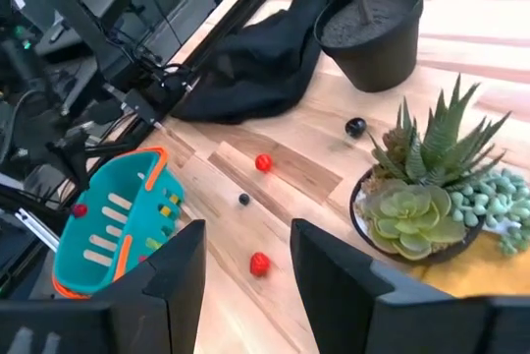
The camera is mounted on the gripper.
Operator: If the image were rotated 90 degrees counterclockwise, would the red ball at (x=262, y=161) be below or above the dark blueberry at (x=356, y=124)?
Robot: Below.
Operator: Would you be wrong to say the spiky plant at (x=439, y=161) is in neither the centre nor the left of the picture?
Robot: No.
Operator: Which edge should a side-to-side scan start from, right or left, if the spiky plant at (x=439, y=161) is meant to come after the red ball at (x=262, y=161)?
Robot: Left.
